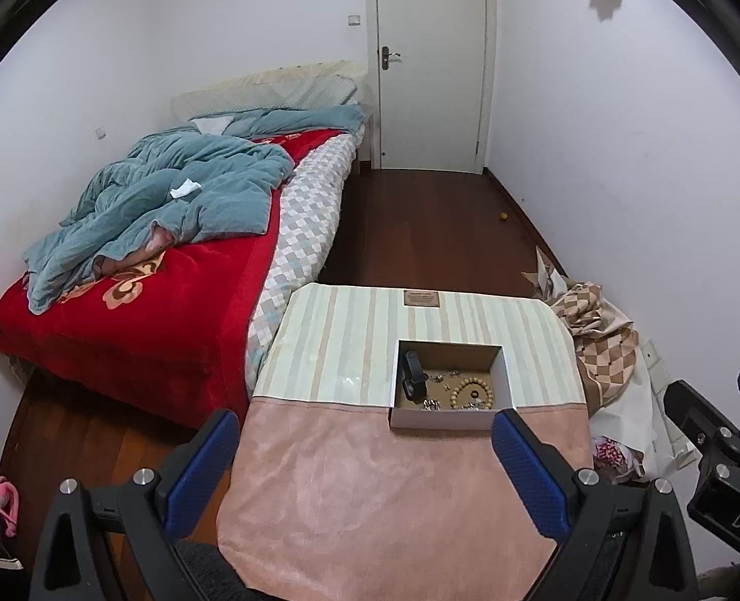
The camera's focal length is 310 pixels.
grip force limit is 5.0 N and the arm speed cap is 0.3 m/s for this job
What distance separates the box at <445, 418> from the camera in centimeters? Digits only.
41.2
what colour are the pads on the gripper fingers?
dark blue
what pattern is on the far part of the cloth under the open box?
vertical stripes
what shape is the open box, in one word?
rectangular
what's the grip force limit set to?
5.0 N
